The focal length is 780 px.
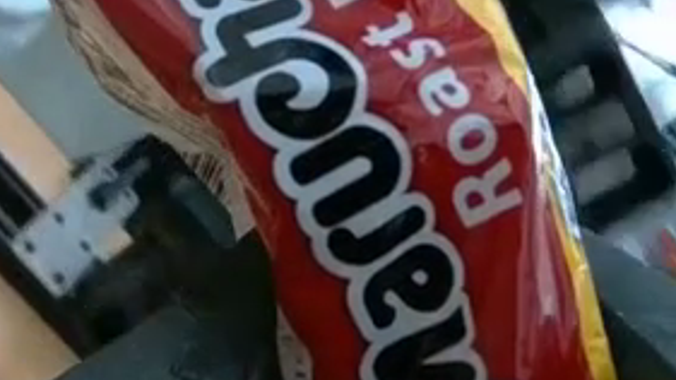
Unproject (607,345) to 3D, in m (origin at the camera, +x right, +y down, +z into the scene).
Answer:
(0.025, 0.014, 0.074)

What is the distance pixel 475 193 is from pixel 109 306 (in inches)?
21.71

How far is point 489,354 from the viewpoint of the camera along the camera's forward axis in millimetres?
70

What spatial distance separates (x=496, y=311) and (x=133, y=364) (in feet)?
0.102

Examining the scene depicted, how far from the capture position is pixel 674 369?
0.064m

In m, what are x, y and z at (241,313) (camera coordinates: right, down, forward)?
(-0.009, 0.011, 0.073)

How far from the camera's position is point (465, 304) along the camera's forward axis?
0.229ft

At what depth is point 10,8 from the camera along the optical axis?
1260 mm

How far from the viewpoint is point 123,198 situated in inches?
27.34

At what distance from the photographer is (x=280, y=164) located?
0.233 feet

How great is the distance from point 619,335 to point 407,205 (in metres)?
0.023

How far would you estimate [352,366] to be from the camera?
0.071 metres

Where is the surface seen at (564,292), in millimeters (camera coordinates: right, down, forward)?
(20, 9, 72)

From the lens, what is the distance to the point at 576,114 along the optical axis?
0.228 metres

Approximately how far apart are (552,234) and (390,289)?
1.6cm

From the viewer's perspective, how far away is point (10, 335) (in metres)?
0.529
